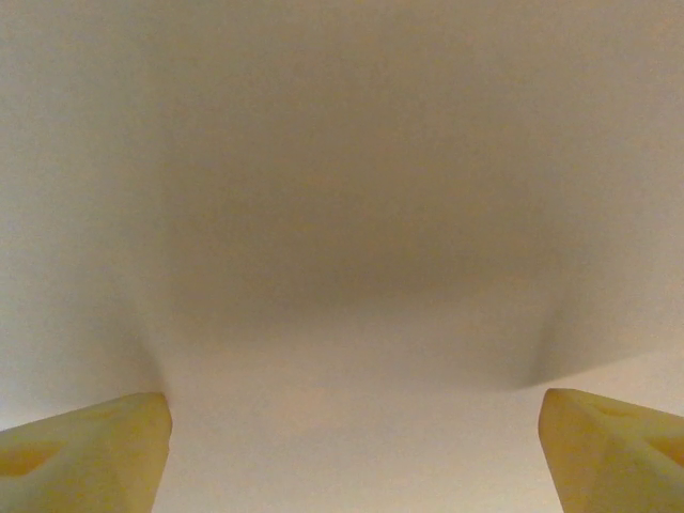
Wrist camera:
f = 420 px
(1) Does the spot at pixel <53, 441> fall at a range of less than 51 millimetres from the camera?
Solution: No.
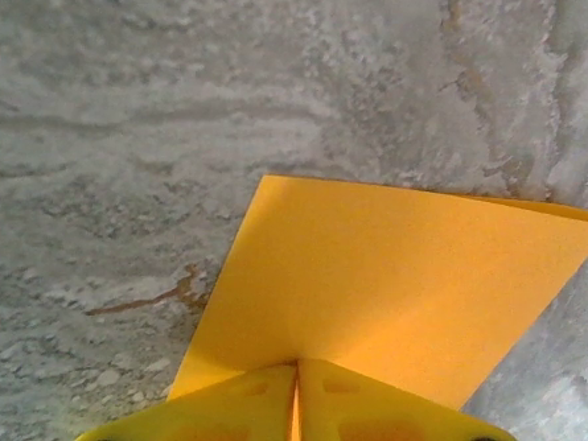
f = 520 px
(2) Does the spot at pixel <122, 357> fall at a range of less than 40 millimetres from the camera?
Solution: No.
